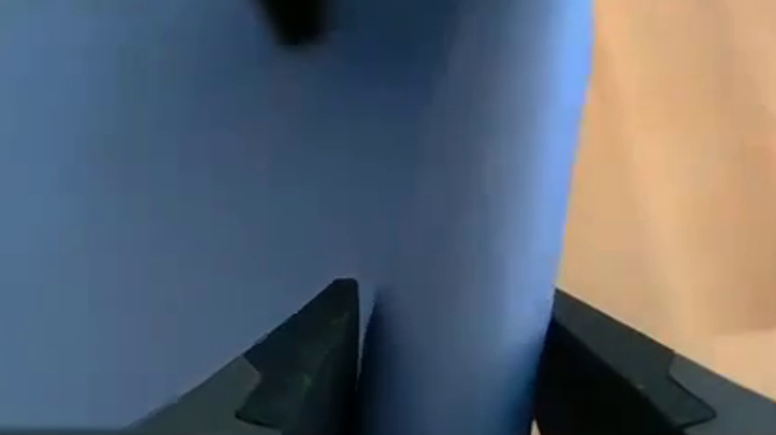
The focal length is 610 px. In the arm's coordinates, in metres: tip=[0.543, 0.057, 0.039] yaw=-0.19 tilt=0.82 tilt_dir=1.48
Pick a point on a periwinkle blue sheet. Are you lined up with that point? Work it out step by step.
Periwinkle blue sheet: pixel (189, 167)
Spot straight below the gripper: (446, 306)
Offset right in the image ≈ -0.074 m
Offset up in the image ≈ 0.055 m
Image right, in the arm's axes = (cos(yaw), sin(yaw)) = (cos(-0.19), sin(-0.19)) = (0.982, -0.189)
Image up, in the arm's axes = (-sin(yaw), cos(yaw)) = (0.189, 0.982)
Move = offset right × image right + offset up × image up = -0.074 × (0.982, -0.189) + 0.055 × (0.189, 0.982) = (-0.062, 0.068) m
Target = tip + move = (0.543, 0.057) + (-0.062, 0.068) = (0.481, 0.125) m
Length of the move = √((-0.062)² + 0.068²) = 0.092 m
Lined up (within 0.02 m)? 0.092 ≥ 0.02, so no
